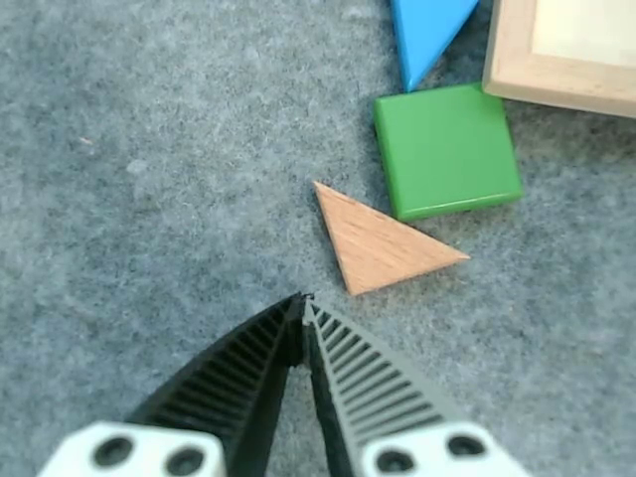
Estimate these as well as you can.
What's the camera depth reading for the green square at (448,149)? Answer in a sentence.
It's 12.6 centimetres away.

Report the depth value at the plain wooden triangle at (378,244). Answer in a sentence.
Its depth is about 12.6 centimetres.

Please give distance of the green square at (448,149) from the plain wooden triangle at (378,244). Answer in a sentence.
They're about 3.3 centimetres apart.

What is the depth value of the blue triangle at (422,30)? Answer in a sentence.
It's about 12.9 centimetres away.

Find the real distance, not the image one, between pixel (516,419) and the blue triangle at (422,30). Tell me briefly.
Straight line: 11.5 centimetres.

